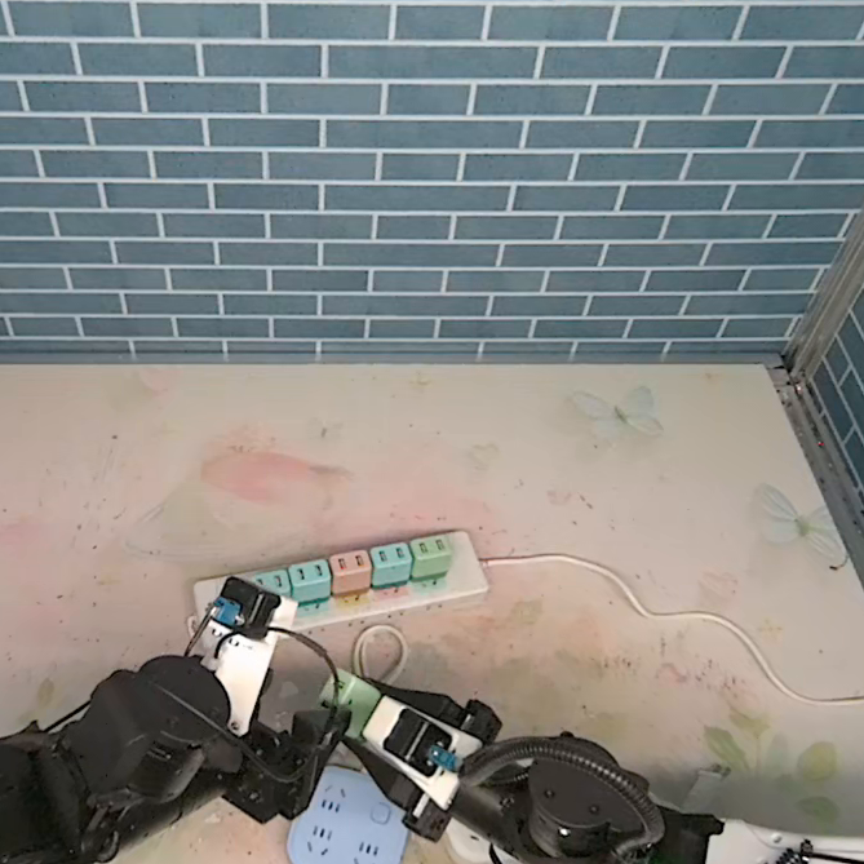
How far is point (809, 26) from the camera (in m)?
0.934
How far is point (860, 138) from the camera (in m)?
1.033
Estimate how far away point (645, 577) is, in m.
1.039
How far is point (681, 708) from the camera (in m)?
0.939
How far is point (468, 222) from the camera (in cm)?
111.0
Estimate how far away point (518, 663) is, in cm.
96.7
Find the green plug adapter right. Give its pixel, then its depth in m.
(430, 558), 0.966 m
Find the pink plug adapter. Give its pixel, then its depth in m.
(350, 572), 0.950 m
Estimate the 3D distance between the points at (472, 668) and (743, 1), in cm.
70.3
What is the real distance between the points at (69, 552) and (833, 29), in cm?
95.3
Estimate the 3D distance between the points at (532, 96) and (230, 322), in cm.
46.0
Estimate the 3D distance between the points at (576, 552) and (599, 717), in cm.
19.6
